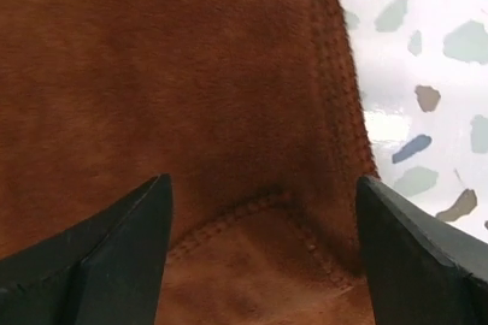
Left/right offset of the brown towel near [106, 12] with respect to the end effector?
5.0 cm left

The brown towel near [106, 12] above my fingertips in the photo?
yes

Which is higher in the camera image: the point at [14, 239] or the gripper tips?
the gripper tips

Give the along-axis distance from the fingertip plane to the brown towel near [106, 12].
4.4 cm

